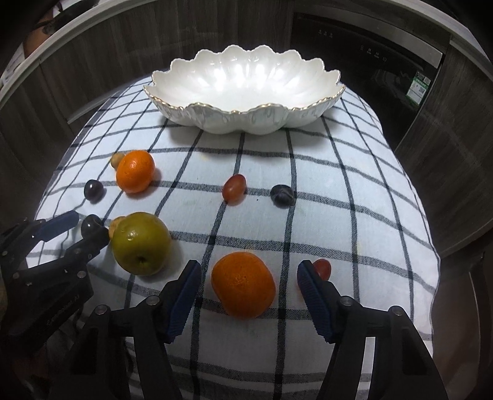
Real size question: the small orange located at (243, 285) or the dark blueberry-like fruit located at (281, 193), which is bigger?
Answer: the small orange
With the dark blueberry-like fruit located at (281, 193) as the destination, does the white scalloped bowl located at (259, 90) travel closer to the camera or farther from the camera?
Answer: closer
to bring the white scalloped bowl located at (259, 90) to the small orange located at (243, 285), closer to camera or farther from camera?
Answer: closer
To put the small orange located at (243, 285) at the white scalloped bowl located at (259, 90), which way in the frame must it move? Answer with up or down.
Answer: up
